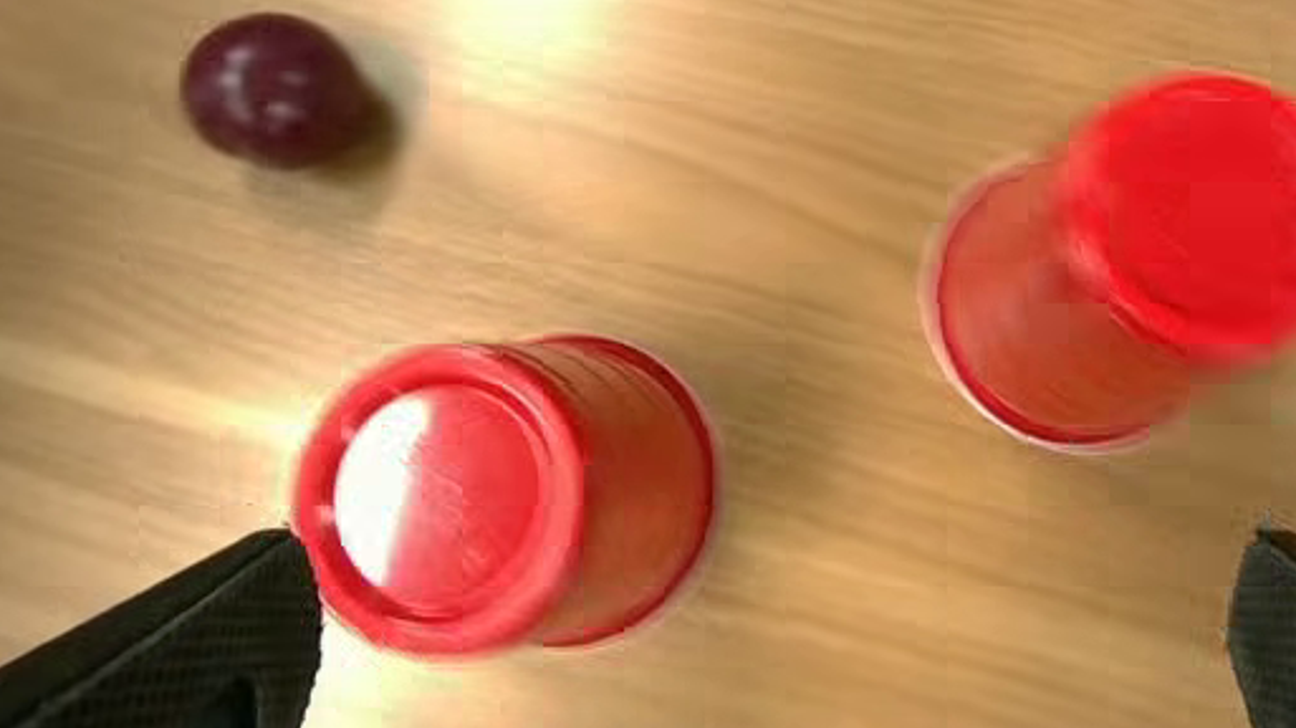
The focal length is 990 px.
Does the ball surpass 0.12 m in width?
Answer:
No.
What depth would a depth sensor at the camera report for the set-aside cup (m)? No need to be exact.
Answer:
0.20 m.
depth of the ball
In m, please. No need to be exact.
Answer:
Approximately 0.30 m.
